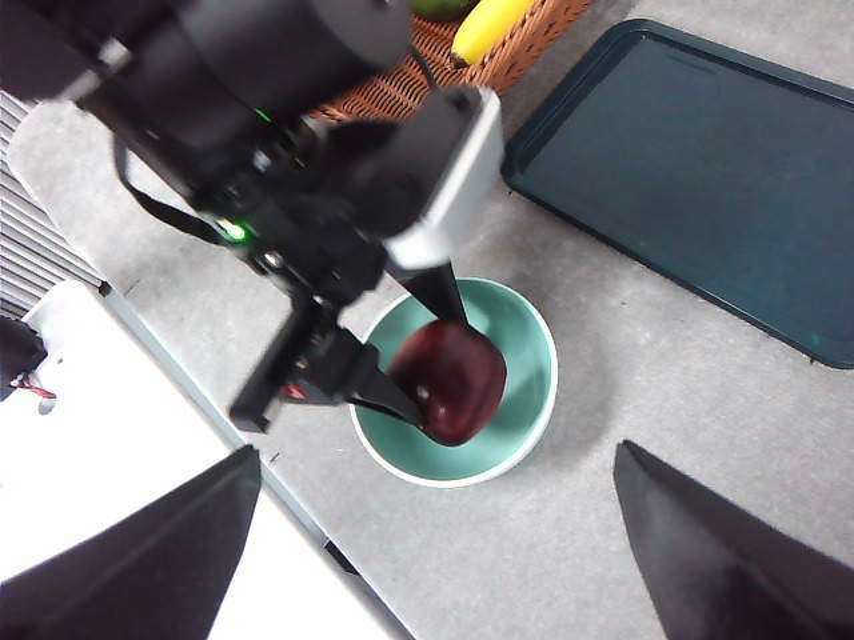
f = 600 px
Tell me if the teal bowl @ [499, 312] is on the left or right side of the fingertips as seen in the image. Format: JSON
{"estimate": "right"}

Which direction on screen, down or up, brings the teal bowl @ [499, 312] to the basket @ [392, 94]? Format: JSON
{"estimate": "up"}

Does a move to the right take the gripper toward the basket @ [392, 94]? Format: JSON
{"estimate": false}

